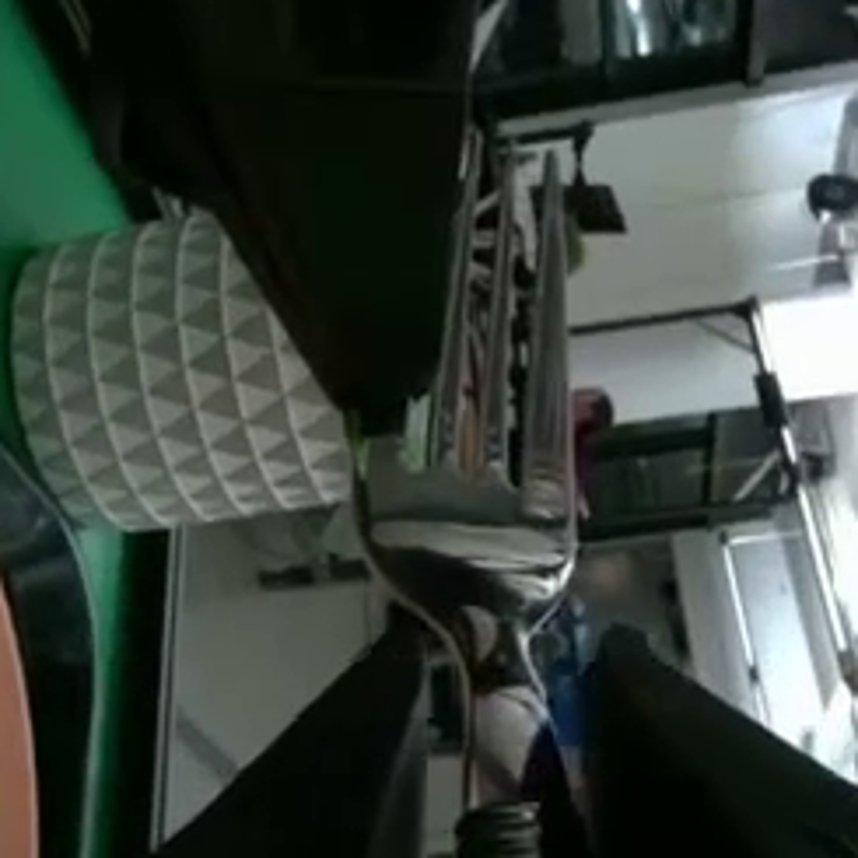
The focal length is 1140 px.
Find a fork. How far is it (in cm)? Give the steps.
Position in the image: (471, 502)
Endpoints: (358, 482), (571, 475)
Size in pixels = √((571 - 358)² + (482 - 475)²) = 213 px
Actual size ≈ 2.4 cm
Distance = focal length · actual size / size in pixels = 1140 · 2.4 / 213 = 12.8 cm
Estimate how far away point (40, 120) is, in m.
0.491
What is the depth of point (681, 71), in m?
4.765
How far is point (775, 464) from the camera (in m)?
4.591
